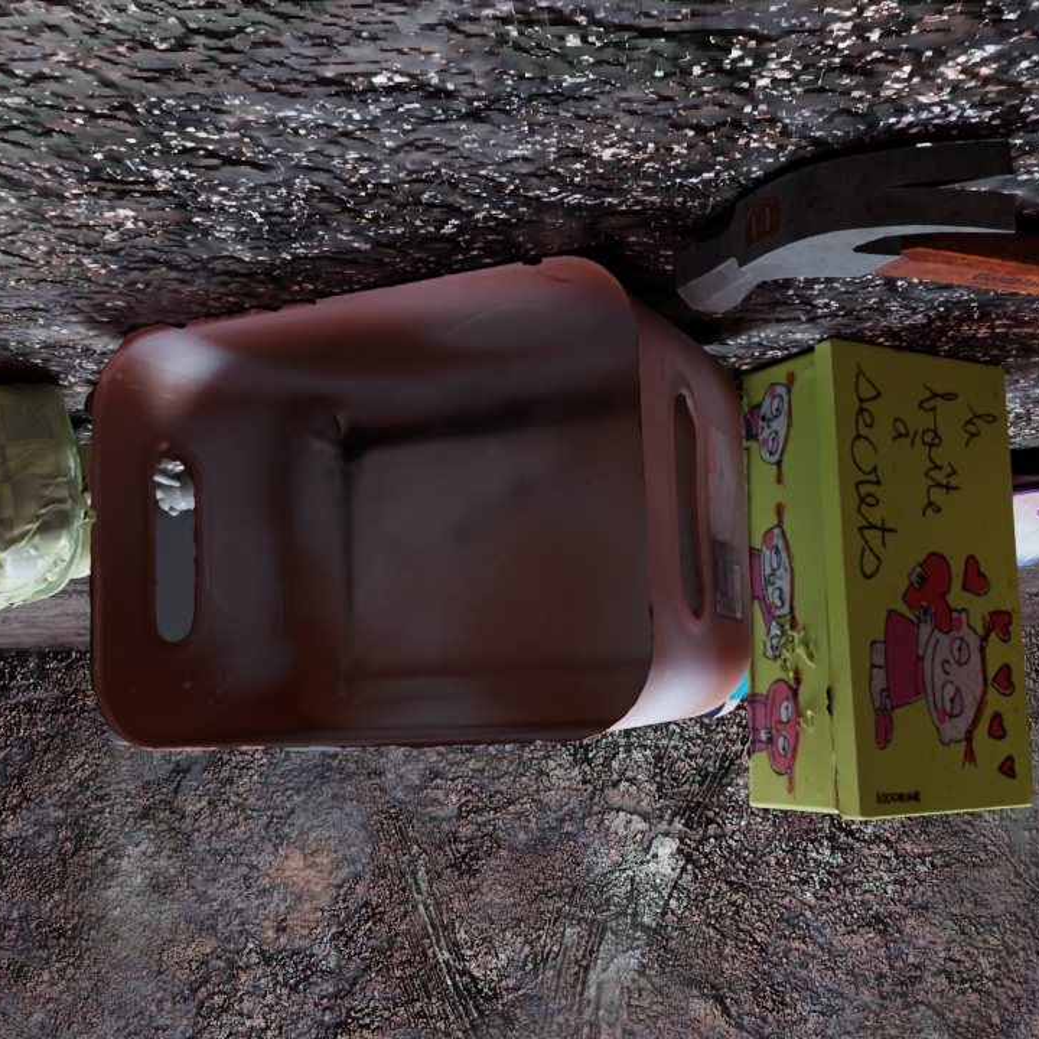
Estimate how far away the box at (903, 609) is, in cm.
64.8
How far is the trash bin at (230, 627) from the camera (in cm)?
107.9
